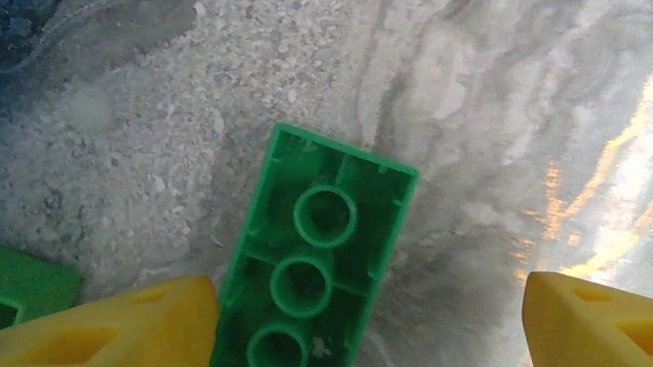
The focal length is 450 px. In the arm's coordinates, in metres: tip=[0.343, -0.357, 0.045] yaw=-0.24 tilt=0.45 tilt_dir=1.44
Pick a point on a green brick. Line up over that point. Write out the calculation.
Green brick: at (309, 280)
Going straight down, the gripper lands at: (368, 290)
Offset right in the picture ≈ -0.013 m
Offset up in the picture ≈ 0.002 m
Picture right, in the arm's axes = (cos(yaw), sin(yaw)) = (cos(-0.24), sin(-0.24)) = (0.971, -0.238)
Picture up, in the arm's axes = (-sin(yaw), cos(yaw)) = (0.238, 0.971)
Move = offset right * picture right + offset up * picture up = -0.013 * (0.971, -0.238) + 0.002 * (0.238, 0.971) = (-0.012, 0.005) m
Target = tip + move = (0.343, -0.357) + (-0.012, 0.005) = (0.331, -0.352) m
Distance to move = sqrt((-0.012)^2 + 0.005^2) = 0.013 m
Lined up already (within 0.02 m)? 0.013 < 0.02, so yes
